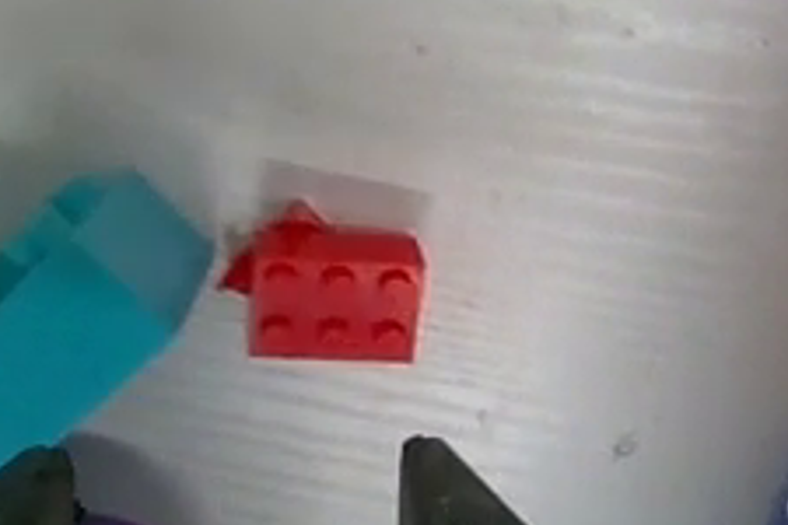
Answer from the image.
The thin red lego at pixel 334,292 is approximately 19 millimeters in width.
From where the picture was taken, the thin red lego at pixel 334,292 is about 191 millimeters away.
